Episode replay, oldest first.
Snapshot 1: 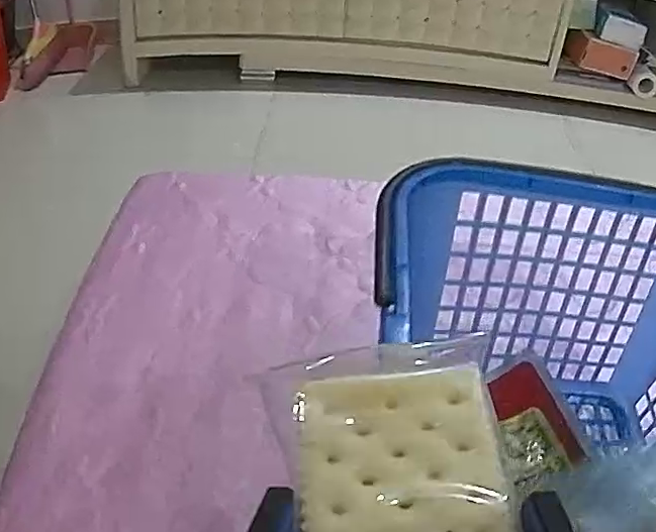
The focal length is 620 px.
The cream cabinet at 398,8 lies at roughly 1.46 metres from the camera.
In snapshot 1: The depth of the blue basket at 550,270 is 0.30 metres.
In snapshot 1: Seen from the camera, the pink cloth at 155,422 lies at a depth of 0.31 metres.
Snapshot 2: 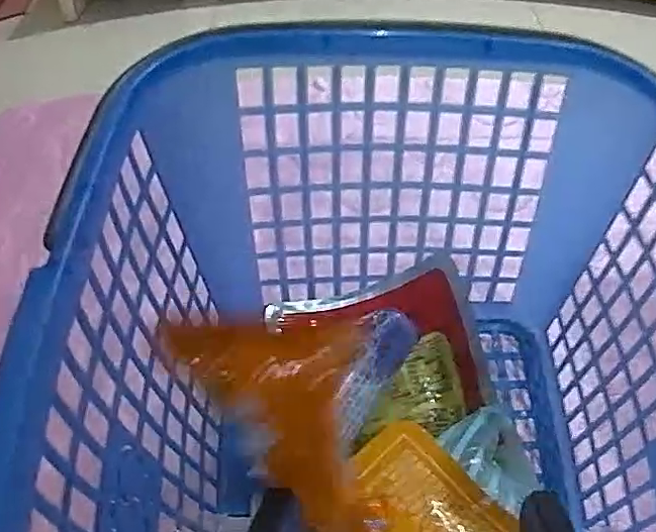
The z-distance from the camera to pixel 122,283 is 0.16 metres.
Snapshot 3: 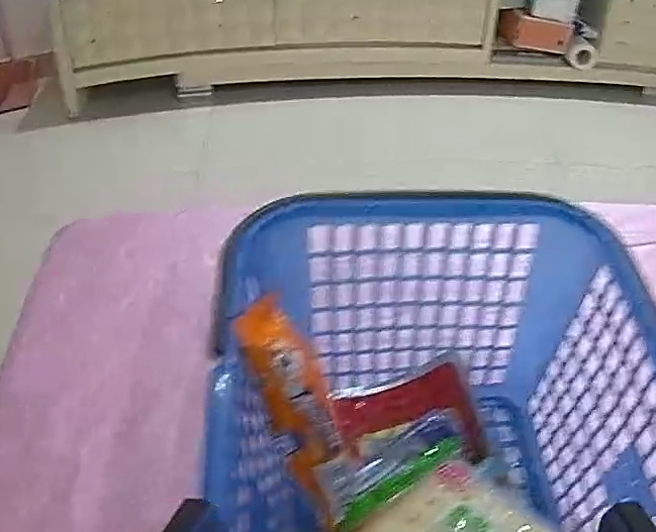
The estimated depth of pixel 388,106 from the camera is 1.55 metres.
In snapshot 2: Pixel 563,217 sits 0.22 metres from the camera.
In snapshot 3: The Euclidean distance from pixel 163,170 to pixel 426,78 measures 0.77 metres.
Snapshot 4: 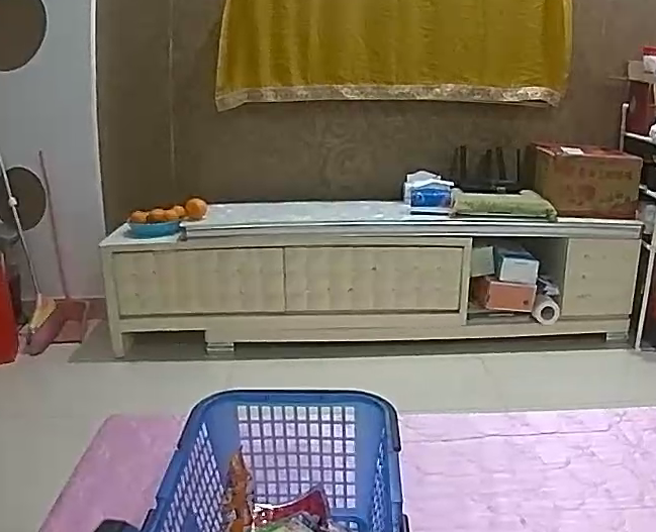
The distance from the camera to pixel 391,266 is 1.88 metres.
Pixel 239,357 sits 1.93 metres from the camera.
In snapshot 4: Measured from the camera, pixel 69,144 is 2.10 metres away.
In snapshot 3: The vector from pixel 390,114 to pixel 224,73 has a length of 0.45 metres.
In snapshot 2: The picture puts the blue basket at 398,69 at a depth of 0.20 metres.
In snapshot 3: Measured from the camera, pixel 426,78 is 1.68 metres away.
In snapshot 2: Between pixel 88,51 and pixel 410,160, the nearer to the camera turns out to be pixel 410,160.
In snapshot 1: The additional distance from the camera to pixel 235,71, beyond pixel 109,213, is 0.48 metres.
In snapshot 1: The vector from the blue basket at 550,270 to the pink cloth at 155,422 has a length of 0.22 metres.
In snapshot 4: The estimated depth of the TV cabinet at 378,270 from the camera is 1.88 metres.
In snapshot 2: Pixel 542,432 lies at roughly 0.23 metres from the camera.
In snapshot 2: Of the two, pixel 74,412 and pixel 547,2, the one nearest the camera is pixel 74,412.
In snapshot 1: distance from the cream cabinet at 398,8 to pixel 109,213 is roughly 0.85 metres
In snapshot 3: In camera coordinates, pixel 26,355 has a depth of 0.39 metres.
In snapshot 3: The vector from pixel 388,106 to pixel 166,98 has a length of 0.60 metres.
